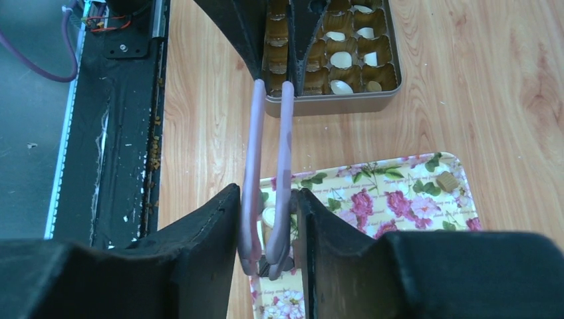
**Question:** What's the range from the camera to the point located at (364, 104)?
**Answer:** approximately 15.1 inches

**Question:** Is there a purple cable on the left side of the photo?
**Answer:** Yes, a purple cable curves through the upper left.

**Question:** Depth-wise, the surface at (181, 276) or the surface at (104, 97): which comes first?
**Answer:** the surface at (181, 276)

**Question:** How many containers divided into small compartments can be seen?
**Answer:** There is one container divided into small compartments.

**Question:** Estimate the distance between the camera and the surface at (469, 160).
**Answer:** approximately 15.4 inches

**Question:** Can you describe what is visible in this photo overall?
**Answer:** A black robotic gripper with pale purple finger strips is seen above a light wooden surface. Below it lies a pale mat or tray with a pink floral pattern, and near the top is a container split into small compartments, some holding whitish pieces. Dark equipment with a purple cable is on the left.

